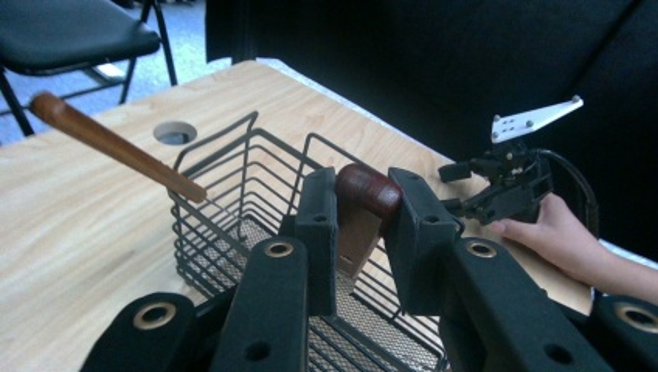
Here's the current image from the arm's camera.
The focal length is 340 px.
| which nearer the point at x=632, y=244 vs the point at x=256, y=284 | The point at x=256, y=284. |
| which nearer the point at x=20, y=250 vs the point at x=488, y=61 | The point at x=20, y=250. |
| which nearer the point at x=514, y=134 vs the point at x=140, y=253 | The point at x=140, y=253. |
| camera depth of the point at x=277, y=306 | 56 millimetres. |
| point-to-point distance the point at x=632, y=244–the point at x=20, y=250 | 1541 millimetres. |
